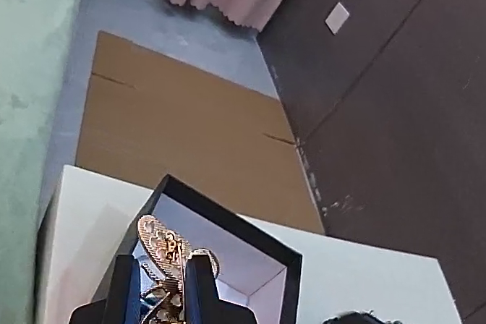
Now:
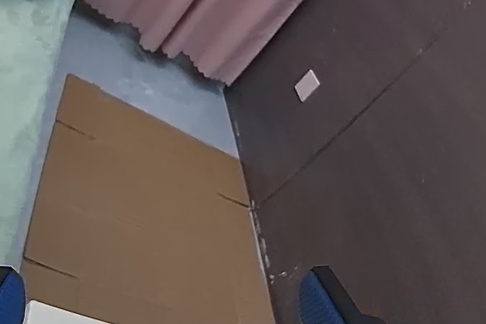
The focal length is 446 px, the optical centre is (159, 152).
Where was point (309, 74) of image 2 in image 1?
[338, 7]
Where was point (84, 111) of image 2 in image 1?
[118, 63]
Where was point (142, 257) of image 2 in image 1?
hidden
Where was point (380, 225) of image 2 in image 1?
[426, 139]
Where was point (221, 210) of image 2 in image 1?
[267, 147]
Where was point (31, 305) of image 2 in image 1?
[65, 169]
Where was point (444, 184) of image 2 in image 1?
[484, 89]
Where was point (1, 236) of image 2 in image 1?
[34, 113]
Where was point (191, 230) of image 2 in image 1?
[238, 167]
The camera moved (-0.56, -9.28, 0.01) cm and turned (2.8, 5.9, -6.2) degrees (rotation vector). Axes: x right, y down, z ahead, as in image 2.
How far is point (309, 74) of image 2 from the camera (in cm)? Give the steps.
Same point in image 1: (338, 7)
Lens distortion: too large to triangulate
Depth ≈ 139.2 cm
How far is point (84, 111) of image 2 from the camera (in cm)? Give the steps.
Same point in image 1: (118, 63)
Lens distortion: small
Without the rotation = (118, 63) rotated by (-2.8, -5.9, 6.2) degrees = (81, 78)
Disparity in y = 78 − 111 = -33 px
Pixels from centre = 78 − 152 = -74 px
Depth = (focal length × move down − pixels from centre × move ahead) / disparity = (446 × (-9.28) − (-74) × 0.01) / (-33) = (-4138.88 − (-0.74)) / (-33) = -4138.14 / (-33) = 125.4 cm
